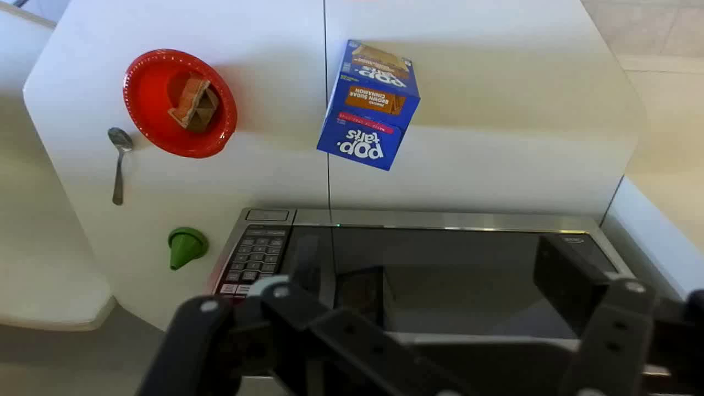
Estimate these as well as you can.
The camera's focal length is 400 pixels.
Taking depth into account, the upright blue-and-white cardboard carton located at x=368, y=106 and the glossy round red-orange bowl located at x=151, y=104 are 32.7 cm apart.
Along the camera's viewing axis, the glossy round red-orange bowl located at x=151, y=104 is 56.3 cm out.
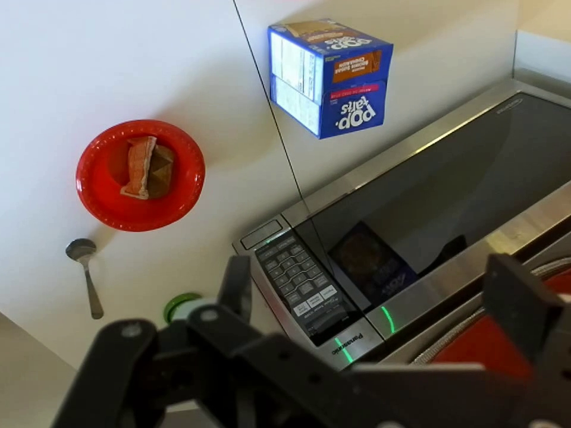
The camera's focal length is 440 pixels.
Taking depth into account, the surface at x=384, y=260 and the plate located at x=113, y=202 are 35.3 cm apart.
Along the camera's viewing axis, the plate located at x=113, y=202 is 54.7 cm out.
